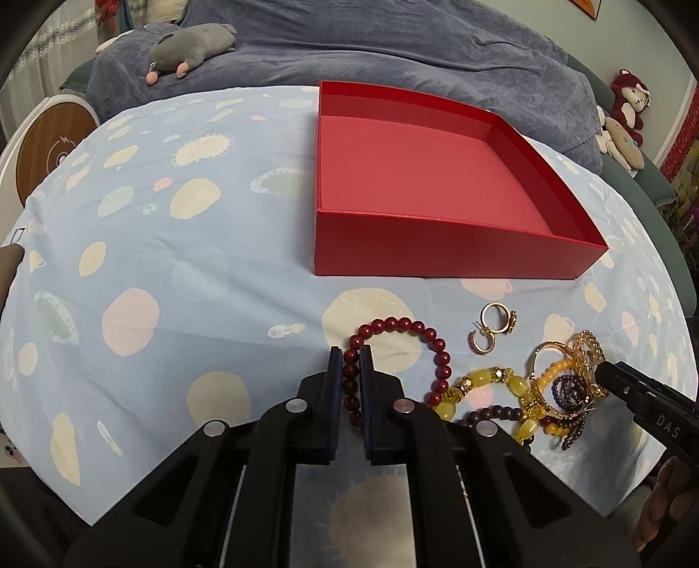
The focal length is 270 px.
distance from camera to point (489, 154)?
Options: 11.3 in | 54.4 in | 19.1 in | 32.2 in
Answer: 11.3 in
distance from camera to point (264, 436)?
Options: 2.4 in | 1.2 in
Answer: 2.4 in
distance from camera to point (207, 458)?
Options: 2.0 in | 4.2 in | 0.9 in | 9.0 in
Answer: 2.0 in
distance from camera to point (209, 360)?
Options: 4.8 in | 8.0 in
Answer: 4.8 in
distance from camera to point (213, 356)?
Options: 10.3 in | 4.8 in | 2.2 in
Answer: 4.8 in
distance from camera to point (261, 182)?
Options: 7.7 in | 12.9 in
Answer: 7.7 in
